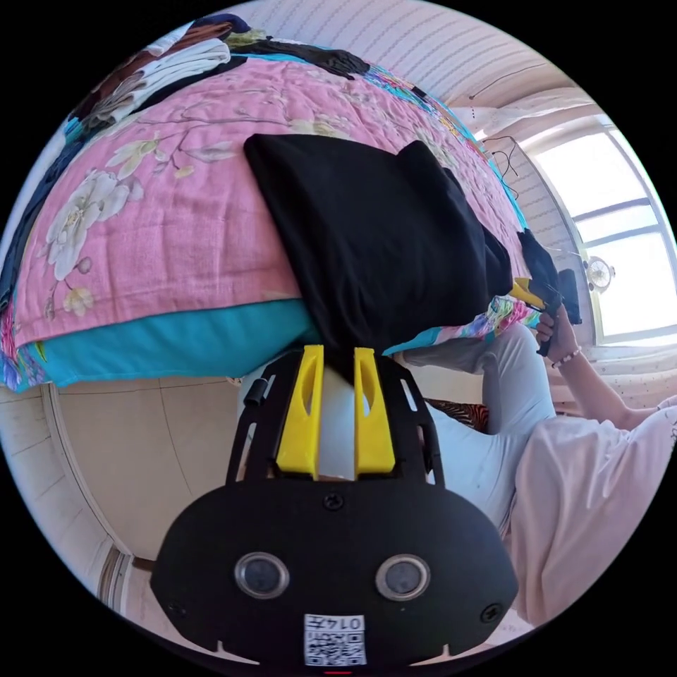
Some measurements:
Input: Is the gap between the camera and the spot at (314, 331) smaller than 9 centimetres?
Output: no
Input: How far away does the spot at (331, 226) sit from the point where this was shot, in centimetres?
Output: About 15.5 centimetres from the camera.
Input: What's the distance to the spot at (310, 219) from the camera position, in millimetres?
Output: The camera is 152 millimetres from the spot at (310, 219).
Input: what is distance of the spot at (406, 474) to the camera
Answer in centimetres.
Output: 5.7 centimetres, roughly.
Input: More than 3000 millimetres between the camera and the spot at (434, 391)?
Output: no
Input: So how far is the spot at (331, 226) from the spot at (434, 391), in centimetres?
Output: That's roughly 111.6 centimetres.
